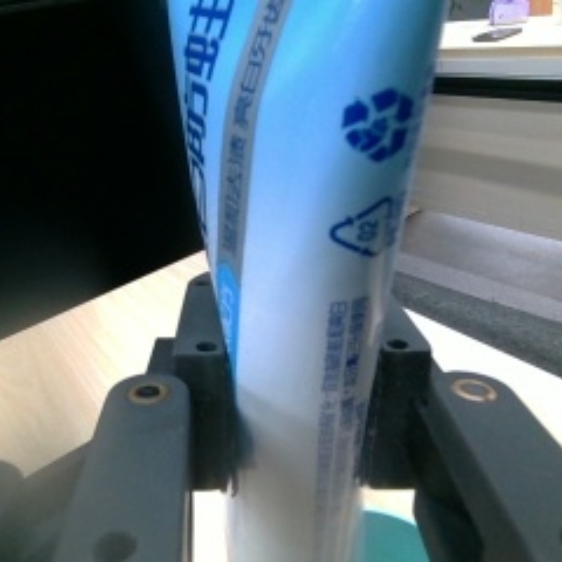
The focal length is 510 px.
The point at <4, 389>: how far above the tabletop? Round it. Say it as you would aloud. zero centimetres
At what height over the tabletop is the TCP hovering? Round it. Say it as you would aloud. twenty-five centimetres
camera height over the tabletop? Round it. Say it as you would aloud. thirty-two centimetres
